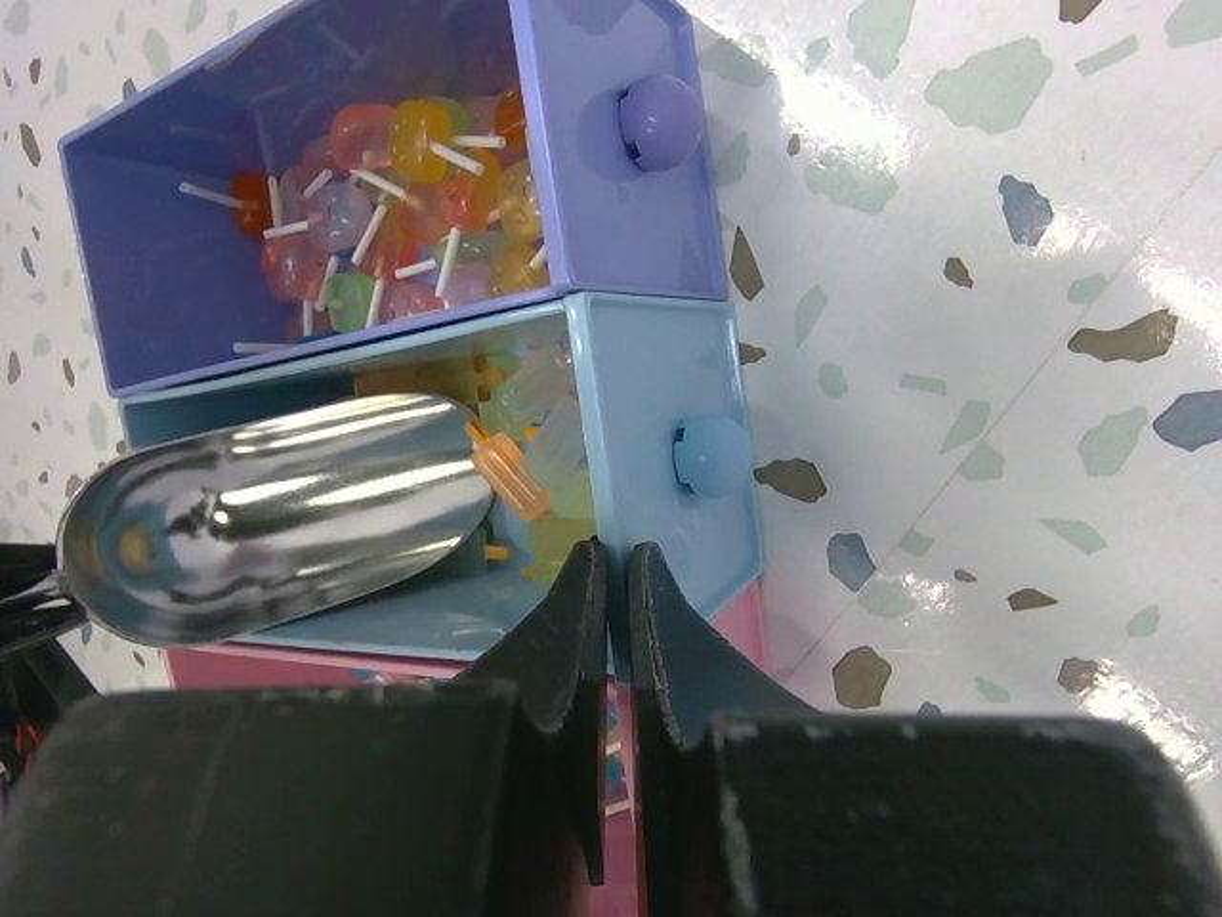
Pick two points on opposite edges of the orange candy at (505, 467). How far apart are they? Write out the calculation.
Physical span ≈ 3.5 cm
Edge pixels: (471, 422), (541, 515)
Apparent span = √((541 − 471)² + (515 − 422)²) = 116 px
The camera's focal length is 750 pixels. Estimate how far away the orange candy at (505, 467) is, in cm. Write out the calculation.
Distance = focal length × physical span / apparent span = 750 × 3.5 / 116 = 22.6 cm
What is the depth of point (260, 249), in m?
0.26
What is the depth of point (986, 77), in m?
0.16
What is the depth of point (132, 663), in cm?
39.1
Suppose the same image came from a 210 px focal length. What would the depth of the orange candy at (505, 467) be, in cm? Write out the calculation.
Distance = focal length × physical span / apparent span = 210 × 3.5 / 116 = 6.3 cm
